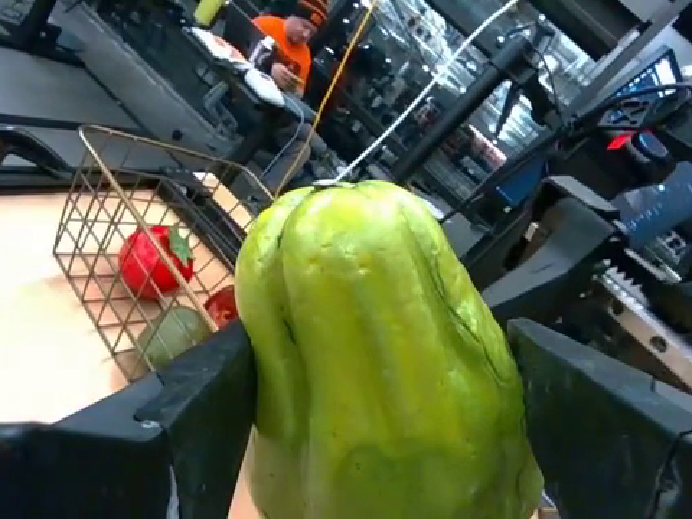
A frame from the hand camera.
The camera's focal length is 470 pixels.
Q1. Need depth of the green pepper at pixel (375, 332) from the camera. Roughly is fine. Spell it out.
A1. Eighty-five millimetres.

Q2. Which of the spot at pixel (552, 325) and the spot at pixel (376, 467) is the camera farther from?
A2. The spot at pixel (552, 325).

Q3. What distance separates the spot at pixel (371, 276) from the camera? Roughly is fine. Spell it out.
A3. Eighty-five millimetres.

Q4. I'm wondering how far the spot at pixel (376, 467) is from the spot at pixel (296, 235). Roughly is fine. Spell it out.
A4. Forty-five millimetres.

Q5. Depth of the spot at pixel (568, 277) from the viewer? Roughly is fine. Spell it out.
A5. One hundred seventy-six millimetres.

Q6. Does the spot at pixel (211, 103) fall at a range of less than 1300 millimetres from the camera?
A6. No.

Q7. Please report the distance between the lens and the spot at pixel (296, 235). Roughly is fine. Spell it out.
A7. Eighty-nine millimetres.

